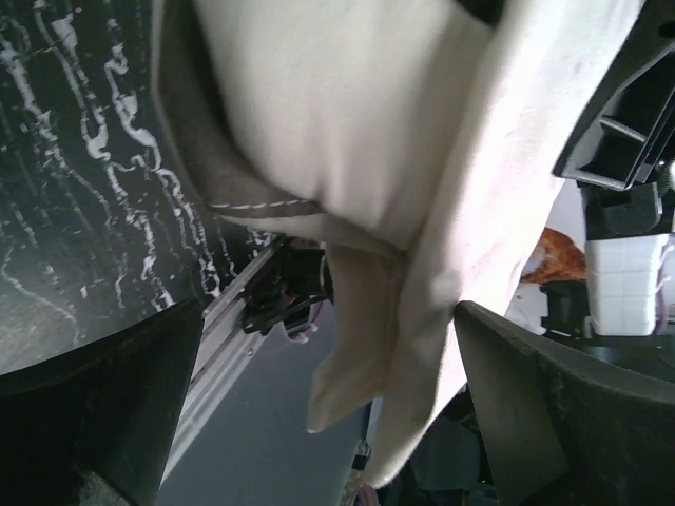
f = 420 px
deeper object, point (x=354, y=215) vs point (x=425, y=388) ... Point (x=425, y=388)
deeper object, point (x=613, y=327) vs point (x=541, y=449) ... Point (x=613, y=327)
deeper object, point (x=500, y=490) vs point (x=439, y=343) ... Point (x=439, y=343)
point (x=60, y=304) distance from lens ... 28 centimetres
